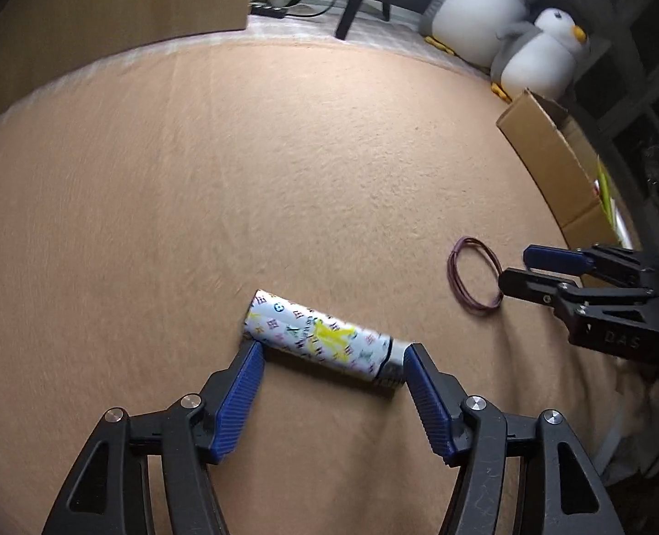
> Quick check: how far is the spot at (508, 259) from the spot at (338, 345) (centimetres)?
16.1 centimetres
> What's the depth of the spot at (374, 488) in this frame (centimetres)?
11.3 centimetres
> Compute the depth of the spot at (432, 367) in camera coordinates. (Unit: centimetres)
9.7 centimetres
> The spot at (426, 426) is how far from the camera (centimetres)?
8.4 centimetres
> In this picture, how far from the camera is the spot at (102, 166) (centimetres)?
13.5 centimetres
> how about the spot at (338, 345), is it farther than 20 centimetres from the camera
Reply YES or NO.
NO
